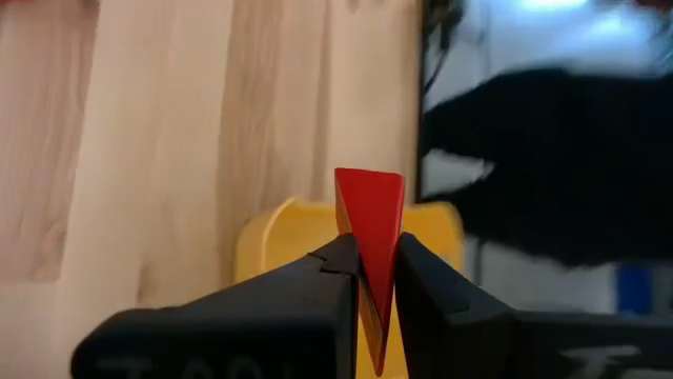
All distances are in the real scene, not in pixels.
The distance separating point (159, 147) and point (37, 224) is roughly 8.7 cm.
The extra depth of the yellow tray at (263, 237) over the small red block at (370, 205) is 12.4 cm.
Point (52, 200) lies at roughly 21.3 cm from the camera.
